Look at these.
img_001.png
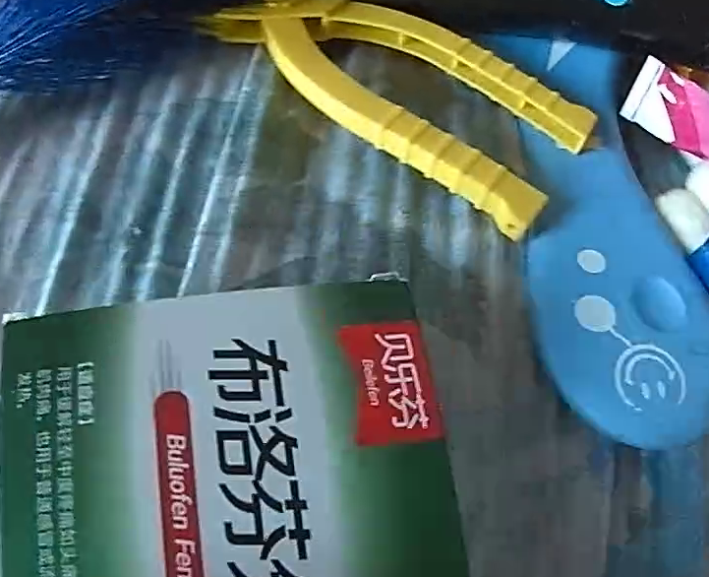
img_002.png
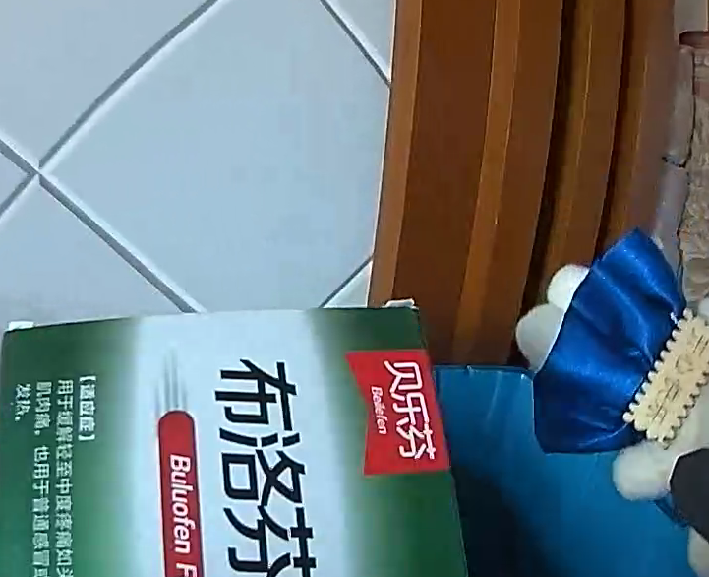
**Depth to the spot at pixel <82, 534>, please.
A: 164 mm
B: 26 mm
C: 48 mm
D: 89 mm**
D: 89 mm

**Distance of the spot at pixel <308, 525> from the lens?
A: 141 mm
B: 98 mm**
B: 98 mm

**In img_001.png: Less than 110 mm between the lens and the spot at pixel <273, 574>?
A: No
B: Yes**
B: Yes

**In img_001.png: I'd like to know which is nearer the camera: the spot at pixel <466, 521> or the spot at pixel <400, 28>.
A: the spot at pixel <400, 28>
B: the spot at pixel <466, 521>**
B: the spot at pixel <466, 521>

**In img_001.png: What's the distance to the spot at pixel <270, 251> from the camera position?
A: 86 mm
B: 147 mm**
B: 147 mm

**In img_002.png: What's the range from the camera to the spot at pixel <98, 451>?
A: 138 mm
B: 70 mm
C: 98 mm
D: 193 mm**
C: 98 mm

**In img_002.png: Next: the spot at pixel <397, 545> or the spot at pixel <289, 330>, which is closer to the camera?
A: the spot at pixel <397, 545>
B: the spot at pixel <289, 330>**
A: the spot at pixel <397, 545>

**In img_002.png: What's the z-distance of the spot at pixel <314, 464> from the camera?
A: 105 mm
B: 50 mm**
A: 105 mm

